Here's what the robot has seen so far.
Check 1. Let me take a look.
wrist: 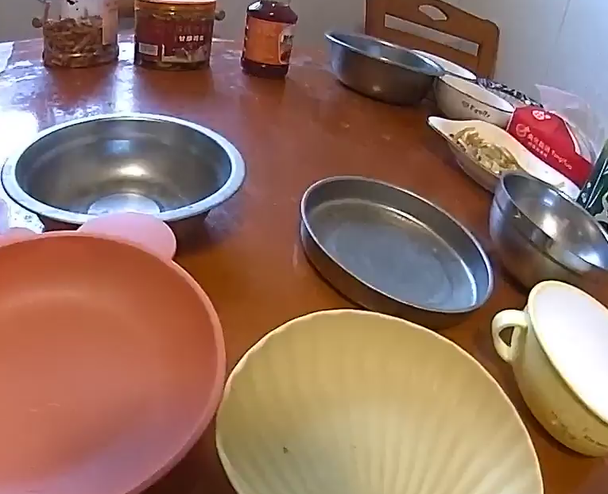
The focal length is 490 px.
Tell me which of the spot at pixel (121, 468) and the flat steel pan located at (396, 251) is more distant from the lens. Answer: flat steel pan located at (396, 251)
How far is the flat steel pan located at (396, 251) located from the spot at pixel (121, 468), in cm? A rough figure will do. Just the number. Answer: 25
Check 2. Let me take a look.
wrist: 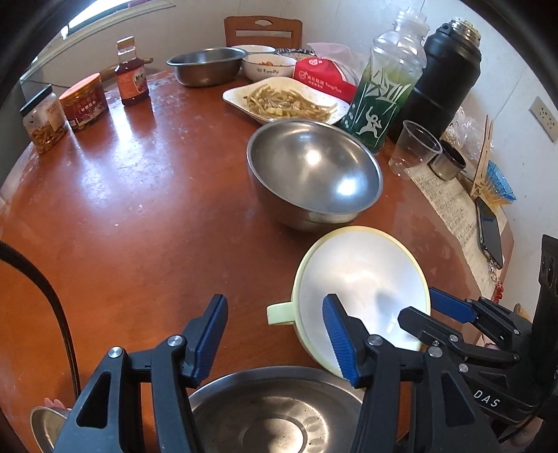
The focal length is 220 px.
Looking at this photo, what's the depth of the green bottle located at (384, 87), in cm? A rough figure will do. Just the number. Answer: 17
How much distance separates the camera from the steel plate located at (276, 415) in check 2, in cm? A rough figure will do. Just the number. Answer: 12
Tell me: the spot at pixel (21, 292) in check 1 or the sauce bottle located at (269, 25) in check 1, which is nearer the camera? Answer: spot at pixel (21, 292) in check 1
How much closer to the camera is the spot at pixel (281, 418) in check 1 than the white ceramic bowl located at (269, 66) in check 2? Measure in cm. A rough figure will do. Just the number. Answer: 8
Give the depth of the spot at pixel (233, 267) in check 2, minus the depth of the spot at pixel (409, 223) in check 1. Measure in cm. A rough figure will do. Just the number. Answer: -20
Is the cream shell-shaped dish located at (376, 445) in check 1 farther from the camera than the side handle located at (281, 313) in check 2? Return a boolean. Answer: True
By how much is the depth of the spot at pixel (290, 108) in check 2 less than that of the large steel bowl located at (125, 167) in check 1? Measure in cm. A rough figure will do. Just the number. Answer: 6
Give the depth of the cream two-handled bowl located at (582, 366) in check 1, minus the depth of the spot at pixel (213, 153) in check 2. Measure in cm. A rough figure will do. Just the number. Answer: 6
